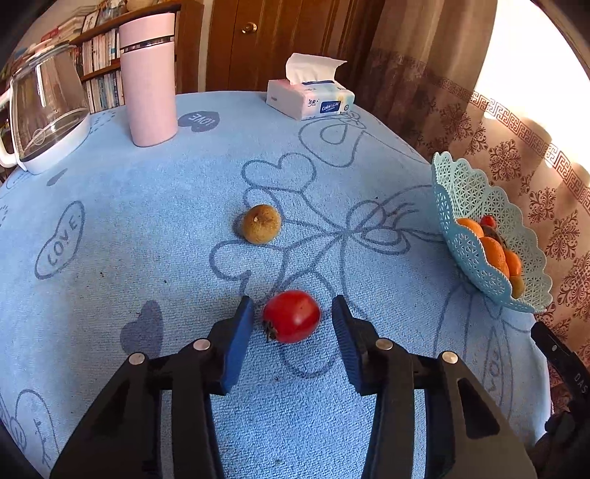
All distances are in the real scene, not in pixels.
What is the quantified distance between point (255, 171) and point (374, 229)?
0.12m

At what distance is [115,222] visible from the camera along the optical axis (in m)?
0.14

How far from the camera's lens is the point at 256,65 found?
87.9 cm

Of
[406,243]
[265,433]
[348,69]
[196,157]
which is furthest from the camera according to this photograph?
[348,69]

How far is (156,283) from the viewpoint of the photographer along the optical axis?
0.404ft

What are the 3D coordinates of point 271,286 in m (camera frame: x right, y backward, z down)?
(-0.013, -0.138, 0.027)

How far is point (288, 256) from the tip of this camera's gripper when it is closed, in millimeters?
36

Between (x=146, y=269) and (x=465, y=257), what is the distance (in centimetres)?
23.6

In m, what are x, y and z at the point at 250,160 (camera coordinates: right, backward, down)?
(-0.042, -0.212, -0.082)

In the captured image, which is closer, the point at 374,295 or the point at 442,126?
the point at 374,295

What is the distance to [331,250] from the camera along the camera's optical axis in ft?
0.54

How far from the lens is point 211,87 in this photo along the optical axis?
3.110 ft

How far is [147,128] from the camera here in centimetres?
19.8

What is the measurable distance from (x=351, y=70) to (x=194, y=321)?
1312mm

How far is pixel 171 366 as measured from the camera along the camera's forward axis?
0.06 m

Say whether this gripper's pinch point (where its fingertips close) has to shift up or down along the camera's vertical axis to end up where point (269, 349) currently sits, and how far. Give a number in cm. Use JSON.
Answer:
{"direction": "down", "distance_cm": 2.4}

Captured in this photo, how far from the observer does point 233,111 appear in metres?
0.29

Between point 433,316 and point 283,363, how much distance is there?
0.381 feet

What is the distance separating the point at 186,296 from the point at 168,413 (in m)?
0.07

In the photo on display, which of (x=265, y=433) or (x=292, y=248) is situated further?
(x=292, y=248)

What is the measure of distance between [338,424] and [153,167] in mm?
259

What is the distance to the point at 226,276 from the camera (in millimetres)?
137

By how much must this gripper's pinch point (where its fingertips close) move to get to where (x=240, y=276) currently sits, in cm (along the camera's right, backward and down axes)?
(-3.3, -0.8, -1.4)

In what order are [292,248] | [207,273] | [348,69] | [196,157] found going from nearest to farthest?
1. [207,273]
2. [292,248]
3. [196,157]
4. [348,69]

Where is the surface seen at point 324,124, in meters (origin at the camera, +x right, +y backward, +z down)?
(0.047, -0.305, -0.178)

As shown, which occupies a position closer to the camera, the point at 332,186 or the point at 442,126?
the point at 332,186

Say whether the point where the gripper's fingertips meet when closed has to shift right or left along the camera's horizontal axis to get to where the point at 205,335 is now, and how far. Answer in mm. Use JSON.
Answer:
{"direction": "left", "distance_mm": 48}
